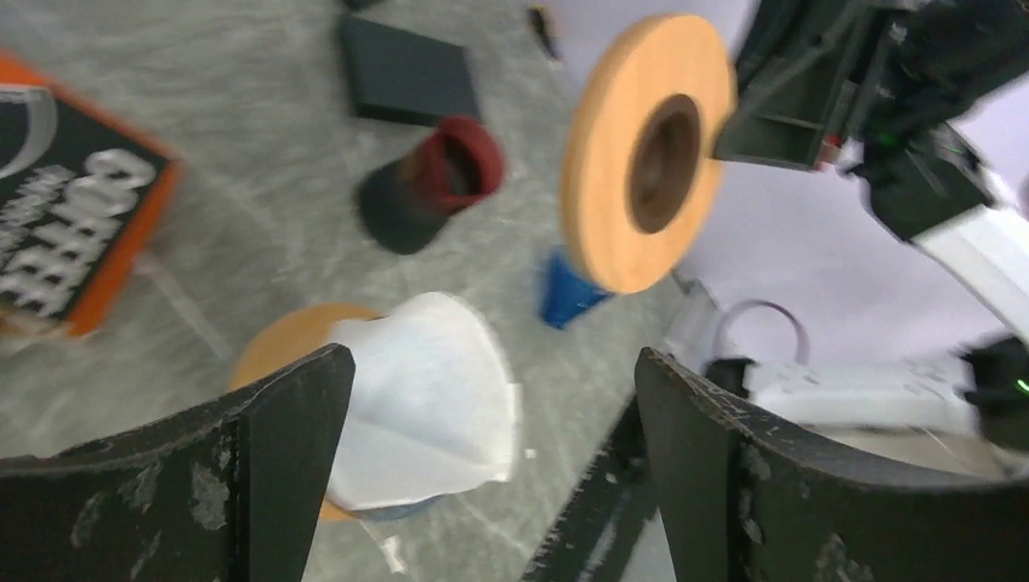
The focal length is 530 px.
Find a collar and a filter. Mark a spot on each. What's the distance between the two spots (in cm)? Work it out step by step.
Collar: pixel (273, 346), depth ≈ 27.8 cm
Filter: pixel (425, 394), depth ≈ 23.1 cm
Difference across the image ≈ 9.1 cm
Depth difference = 27.8 − 23.1 = 4.7 cm
Total distance = √(difference across the image² + depth difference²) = √(9.1² + 4.7²) = 10.2 cm
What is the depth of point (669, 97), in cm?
21.1
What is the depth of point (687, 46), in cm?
20.7
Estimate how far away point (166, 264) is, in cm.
38.0
